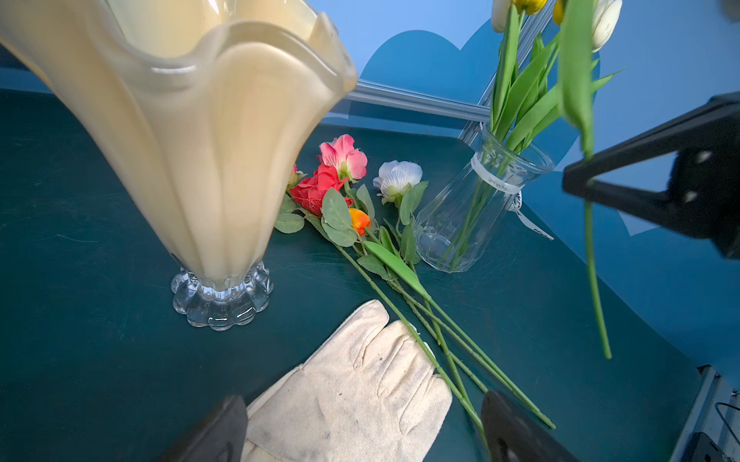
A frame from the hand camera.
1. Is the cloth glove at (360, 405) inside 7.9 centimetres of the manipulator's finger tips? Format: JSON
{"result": false}
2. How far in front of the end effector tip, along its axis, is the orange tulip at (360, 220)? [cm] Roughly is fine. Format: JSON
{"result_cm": 26}
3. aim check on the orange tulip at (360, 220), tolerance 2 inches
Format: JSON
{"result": true}
